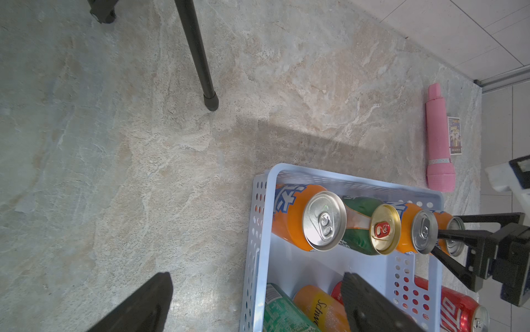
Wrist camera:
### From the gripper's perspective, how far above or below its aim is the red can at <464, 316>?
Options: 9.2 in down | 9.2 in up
9.2 in down

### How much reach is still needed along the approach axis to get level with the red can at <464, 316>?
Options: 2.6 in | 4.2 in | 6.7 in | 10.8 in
4.2 in

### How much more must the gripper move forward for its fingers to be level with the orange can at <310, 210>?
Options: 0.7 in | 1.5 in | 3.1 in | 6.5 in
3.1 in

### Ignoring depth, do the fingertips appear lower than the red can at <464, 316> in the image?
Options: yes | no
no

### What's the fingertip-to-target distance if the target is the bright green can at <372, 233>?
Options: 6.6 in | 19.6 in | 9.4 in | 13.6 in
6.6 in

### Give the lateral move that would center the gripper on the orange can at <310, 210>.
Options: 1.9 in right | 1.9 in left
1.9 in right

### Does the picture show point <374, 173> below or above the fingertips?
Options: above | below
above

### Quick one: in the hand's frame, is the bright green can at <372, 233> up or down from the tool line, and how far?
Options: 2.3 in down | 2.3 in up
2.3 in down

